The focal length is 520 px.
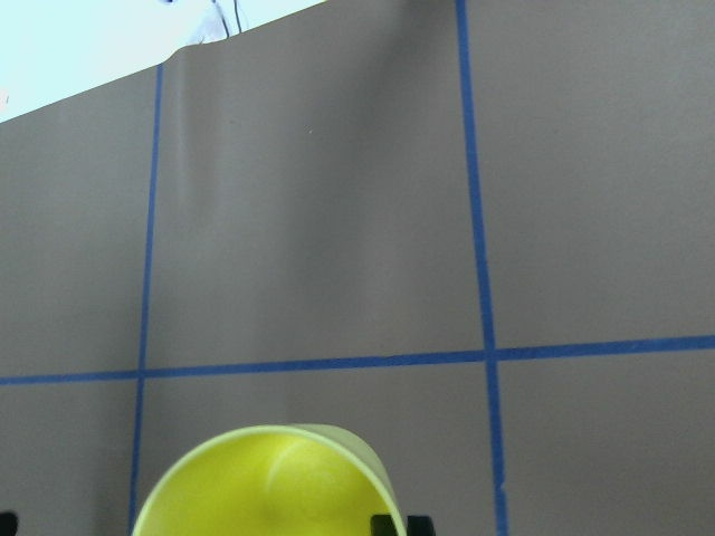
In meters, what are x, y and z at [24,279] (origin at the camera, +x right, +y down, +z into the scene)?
(-0.427, 0.017, 0.658)

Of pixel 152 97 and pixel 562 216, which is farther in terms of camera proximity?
pixel 152 97

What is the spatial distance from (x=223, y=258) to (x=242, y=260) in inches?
0.96

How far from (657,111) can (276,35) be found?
0.407 meters

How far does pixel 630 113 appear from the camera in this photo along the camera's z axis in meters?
0.443

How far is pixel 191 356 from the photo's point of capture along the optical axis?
1.791 feet

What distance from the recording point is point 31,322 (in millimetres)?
638

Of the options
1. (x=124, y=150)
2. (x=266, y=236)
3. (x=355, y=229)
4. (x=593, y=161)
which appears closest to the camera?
(x=593, y=161)

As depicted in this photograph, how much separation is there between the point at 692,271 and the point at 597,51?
21.2 centimetres

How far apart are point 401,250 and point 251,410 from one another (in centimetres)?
21.5

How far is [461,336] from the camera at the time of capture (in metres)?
0.453

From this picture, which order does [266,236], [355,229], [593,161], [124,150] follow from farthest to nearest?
[124,150] > [266,236] > [355,229] > [593,161]

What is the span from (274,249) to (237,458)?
347 mm

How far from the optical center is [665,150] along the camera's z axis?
0.427m

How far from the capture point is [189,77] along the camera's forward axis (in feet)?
2.072

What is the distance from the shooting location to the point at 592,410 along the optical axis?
0.406m

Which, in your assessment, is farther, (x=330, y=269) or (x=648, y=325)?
(x=330, y=269)

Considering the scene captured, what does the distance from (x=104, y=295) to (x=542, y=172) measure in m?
0.499

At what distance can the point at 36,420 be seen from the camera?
0.602 metres

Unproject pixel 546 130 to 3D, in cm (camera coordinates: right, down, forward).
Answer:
(17.1, -12.3, 46.5)

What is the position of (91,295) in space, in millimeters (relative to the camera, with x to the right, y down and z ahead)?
(-318, 35, 613)

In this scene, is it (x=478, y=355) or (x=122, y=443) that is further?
(x=122, y=443)

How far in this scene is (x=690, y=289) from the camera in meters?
0.400
